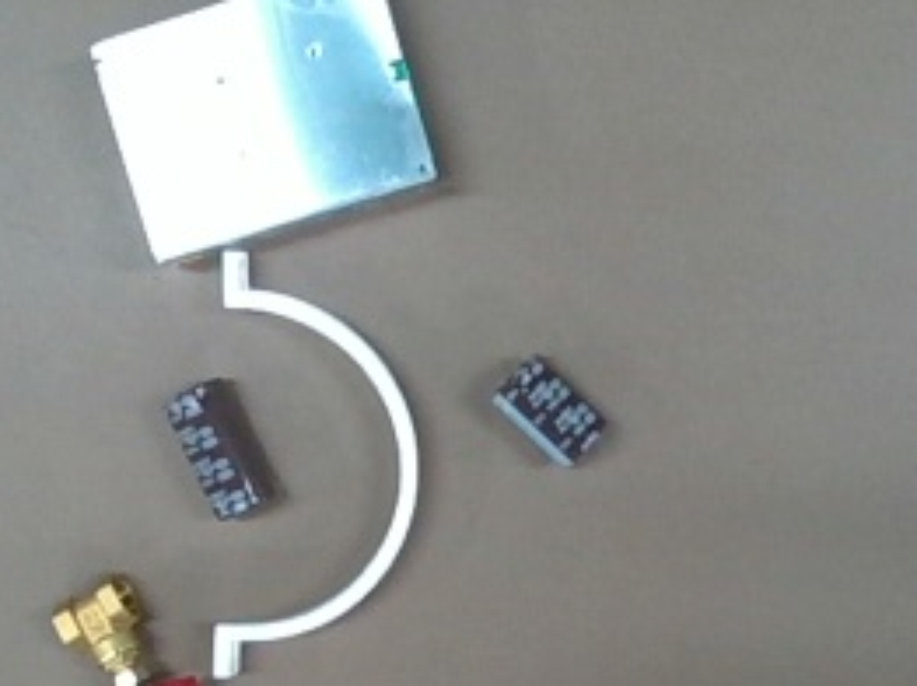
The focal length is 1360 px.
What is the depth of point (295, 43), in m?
0.59
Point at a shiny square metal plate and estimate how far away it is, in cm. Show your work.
Position in the image: (260, 113)
Edge pixels: (122, 158), (409, 67)
Size in pixels = √((409 - 122)² + (158 - 67)²) = 301 px
Physical size ≈ 13.1 cm
Distance from the camera = focal length · physical size / size in pixels = 1360 · 13.1 / 301 = 59.2 cm
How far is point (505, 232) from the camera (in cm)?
63.0
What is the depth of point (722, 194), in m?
0.62
